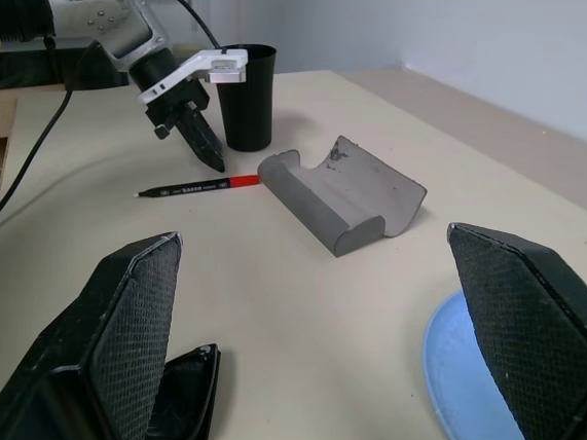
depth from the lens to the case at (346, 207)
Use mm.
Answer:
~428 mm.
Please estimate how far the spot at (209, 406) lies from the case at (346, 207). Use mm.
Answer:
~255 mm.
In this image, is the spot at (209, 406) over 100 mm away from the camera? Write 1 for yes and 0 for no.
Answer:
1
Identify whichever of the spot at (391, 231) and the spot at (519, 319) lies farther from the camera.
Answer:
The spot at (391, 231).
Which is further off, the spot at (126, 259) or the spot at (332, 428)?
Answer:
The spot at (332, 428).
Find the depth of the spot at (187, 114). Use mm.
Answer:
~418 mm.
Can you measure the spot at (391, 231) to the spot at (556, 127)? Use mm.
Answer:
~479 mm.
